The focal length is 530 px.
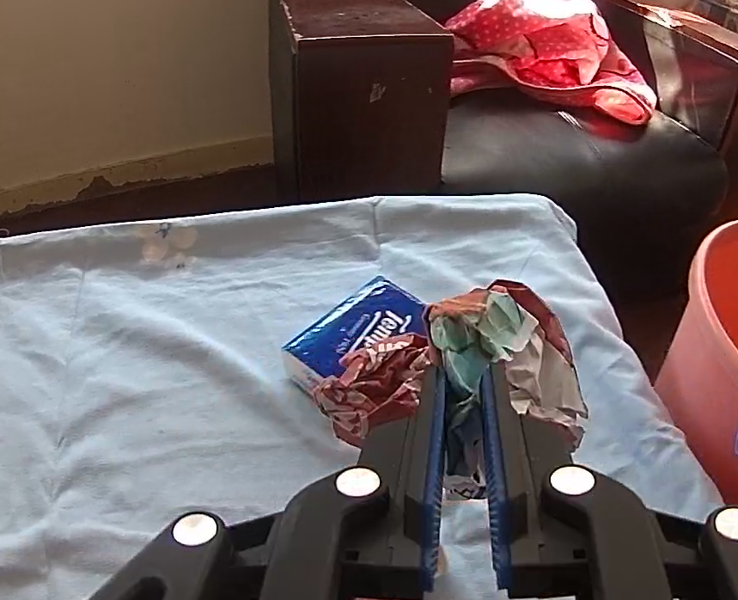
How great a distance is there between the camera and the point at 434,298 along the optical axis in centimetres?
32.1

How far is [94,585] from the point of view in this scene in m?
0.190

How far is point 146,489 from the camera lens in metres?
0.229

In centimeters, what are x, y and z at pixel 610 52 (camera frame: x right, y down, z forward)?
(50.6, -53.1, 96.3)

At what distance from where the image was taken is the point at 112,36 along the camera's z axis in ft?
3.293

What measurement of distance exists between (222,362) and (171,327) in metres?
0.043

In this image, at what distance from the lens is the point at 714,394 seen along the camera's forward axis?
0.249 m

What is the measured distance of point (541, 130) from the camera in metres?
0.763

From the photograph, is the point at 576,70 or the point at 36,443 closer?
the point at 36,443

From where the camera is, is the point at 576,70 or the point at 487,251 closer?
the point at 487,251

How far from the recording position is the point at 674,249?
0.830 metres

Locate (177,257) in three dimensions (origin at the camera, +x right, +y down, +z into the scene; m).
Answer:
(-0.130, -0.026, 0.341)

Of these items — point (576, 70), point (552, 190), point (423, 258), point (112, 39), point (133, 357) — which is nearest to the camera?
point (133, 357)

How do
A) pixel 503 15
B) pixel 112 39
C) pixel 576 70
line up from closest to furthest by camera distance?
pixel 503 15 → pixel 576 70 → pixel 112 39

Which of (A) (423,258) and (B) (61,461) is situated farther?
(A) (423,258)

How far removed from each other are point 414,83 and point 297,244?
0.310 meters

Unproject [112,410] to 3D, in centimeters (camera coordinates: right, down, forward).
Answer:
(-14.0, 6.1, 25.9)

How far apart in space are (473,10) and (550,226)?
0.610 metres

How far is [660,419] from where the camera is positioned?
0.780ft

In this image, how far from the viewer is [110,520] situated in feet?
0.705

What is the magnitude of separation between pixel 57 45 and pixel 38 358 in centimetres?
105.4

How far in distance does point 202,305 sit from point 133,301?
0.155ft

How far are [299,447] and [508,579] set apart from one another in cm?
19.3
